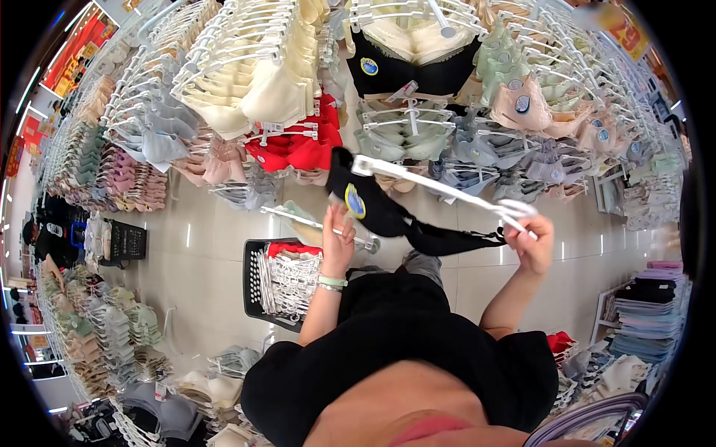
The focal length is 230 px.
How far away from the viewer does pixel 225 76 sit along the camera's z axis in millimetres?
418

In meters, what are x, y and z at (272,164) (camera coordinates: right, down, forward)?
(-0.261, -0.198, 0.753)

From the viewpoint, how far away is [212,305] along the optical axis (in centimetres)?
155.2

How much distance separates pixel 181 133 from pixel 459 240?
75.6cm

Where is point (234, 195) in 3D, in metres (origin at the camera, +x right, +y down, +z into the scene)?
(-0.602, -0.140, 1.106)

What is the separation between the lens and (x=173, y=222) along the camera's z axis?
152.6 cm

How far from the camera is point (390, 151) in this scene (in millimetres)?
700

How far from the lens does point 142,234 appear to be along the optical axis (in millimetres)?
1452

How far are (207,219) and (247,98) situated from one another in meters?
1.52

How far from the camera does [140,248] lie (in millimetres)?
1423

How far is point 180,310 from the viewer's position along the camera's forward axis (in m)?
1.47

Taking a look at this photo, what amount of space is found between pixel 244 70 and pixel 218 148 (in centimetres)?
39.5

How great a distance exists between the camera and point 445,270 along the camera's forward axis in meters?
1.34

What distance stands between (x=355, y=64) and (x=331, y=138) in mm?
391

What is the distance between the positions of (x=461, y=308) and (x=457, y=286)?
0.548ft

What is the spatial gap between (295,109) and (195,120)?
38.6 cm

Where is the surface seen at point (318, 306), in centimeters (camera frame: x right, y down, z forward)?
(-6.0, 17.3, 44.2)

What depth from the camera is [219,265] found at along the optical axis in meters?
1.55
